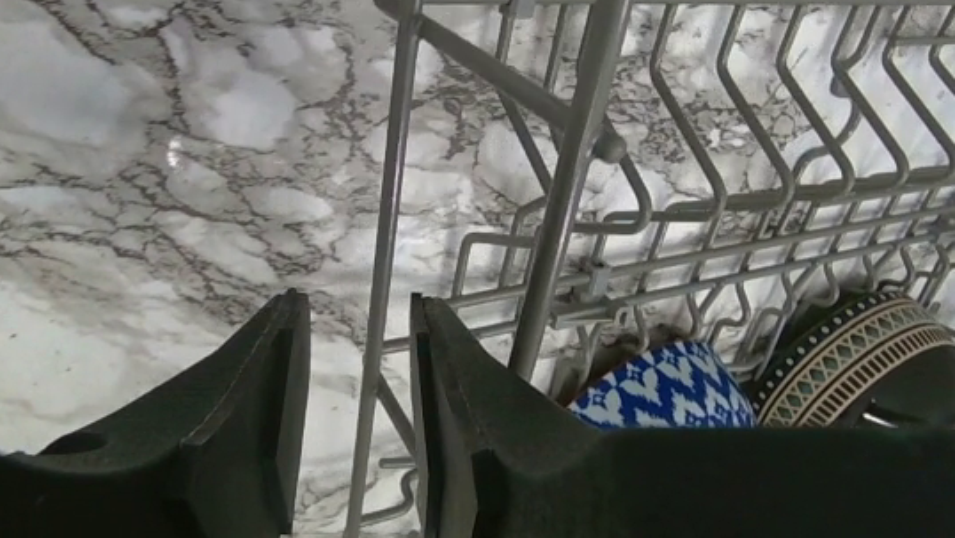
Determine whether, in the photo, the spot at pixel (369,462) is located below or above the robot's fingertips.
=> In the photo, the spot at pixel (369,462) is below the robot's fingertips.
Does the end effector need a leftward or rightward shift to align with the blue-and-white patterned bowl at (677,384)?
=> Should be right.
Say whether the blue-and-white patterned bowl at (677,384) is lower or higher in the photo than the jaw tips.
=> The blue-and-white patterned bowl at (677,384) is lower in the photo.
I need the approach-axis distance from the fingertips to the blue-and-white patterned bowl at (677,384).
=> That'd be 4.8 centimeters.
